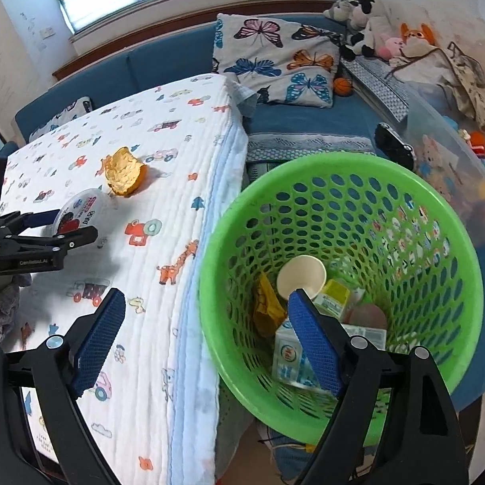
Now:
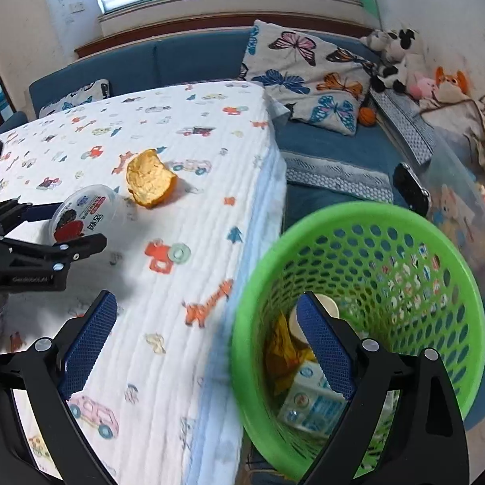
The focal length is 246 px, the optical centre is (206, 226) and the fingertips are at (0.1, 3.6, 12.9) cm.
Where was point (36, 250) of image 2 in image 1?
[38, 241]
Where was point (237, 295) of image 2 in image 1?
[202, 251]
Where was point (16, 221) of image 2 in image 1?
[21, 227]
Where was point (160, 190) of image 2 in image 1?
[134, 180]
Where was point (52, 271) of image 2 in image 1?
[51, 252]
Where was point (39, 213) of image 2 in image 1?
[40, 220]
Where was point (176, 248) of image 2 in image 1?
[150, 224]
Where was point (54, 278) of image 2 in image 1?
[53, 259]
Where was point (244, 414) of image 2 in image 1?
[218, 363]
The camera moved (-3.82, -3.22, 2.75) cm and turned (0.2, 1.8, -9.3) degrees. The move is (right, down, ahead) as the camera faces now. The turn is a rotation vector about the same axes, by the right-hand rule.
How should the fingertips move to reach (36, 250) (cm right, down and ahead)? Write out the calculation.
In image 1: (38, 241)
Lens distortion: too large to triangulate
Estimated depth ≈ 15.5 cm
Right of the camera ≈ -13.1 cm
Down from the camera ≈ 1.9 cm
From the fingertips = (right, down, depth) - fingertips = (-13.1, 1.9, 15.5) - (0.1, 3.6, 12.9) = (-13.2, -1.7, 2.6) cm
If I closed now, would that point be between the fingertips? no
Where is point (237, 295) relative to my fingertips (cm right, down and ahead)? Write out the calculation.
In image 1: (202, 251)
Lens distortion: small
With the camera's turn undone = (202, 251) rotated by (-0.2, -1.8, 9.3) degrees = (190, 250)
Parallax in x = 190 - 237 = -47 px
Pixels from centre = 190 - 206 = -16 px
Depth = (focal length * move right - pixels from centre * move ahead) / parallax = (246 * (-3.82) - (-16) * 2.75) / (-47) = (-939.72 - (-44)) / (-47) = -895.72 / (-47) = 19.1 cm
Right of the camera ≈ 2.5 cm
Down from the camera ≈ 5.5 cm
From the fingertips = (right, down, depth) - fingertips = (2.5, 5.5, 19.1) - (0.1, 3.6, 12.9) = (2.4, 1.9, 6.2) cm
If I closed now, would that point be between the fingertips? no
